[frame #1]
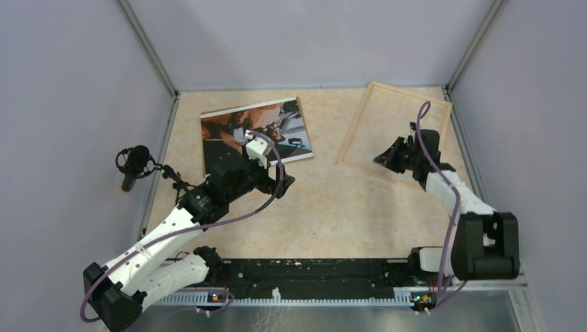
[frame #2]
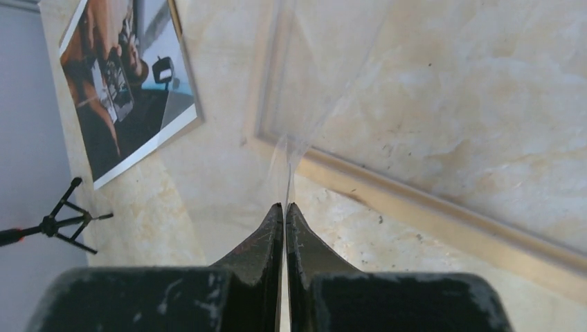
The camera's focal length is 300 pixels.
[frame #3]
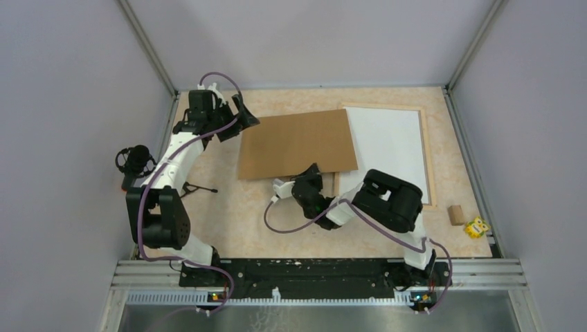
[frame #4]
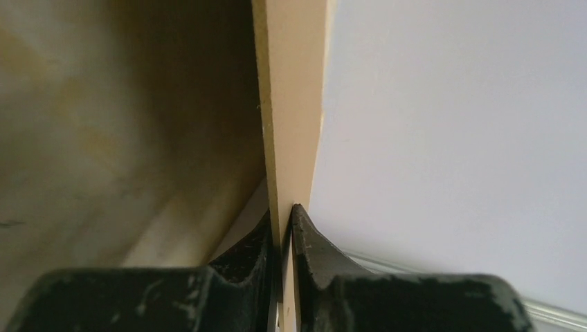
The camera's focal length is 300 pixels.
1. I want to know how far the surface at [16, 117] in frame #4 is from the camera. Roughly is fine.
7 cm, roughly.
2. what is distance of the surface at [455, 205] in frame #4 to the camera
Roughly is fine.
Maybe 64 cm.
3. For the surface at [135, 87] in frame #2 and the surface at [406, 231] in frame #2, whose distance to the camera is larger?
The surface at [135, 87] in frame #2 is the more distant one.
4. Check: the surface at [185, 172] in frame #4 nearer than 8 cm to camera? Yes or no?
no
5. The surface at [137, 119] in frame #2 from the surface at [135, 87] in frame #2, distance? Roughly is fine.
They're about 5 cm apart.
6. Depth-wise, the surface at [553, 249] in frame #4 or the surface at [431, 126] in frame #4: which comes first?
The surface at [431, 126] in frame #4, it seems.
